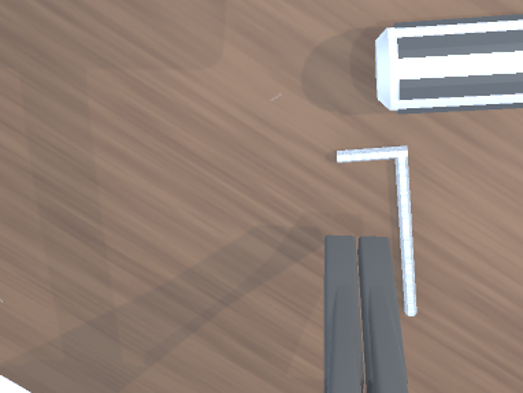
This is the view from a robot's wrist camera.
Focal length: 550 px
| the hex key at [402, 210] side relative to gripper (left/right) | right |
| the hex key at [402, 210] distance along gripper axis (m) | 0.015 |
